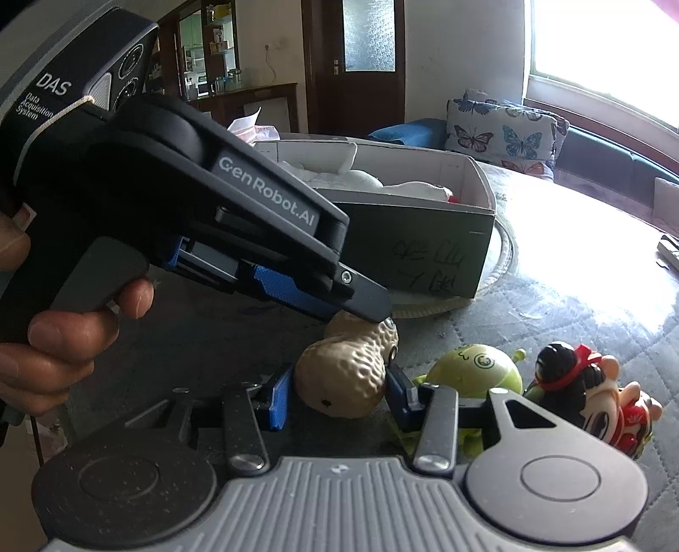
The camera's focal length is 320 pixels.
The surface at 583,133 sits 118 cm from the camera.
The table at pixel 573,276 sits 25 cm from the camera.
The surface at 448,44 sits 142 cm from the camera.
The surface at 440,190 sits 25 cm from the camera.
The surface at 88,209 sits 8 cm from the camera.
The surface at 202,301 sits 24 cm from the camera.
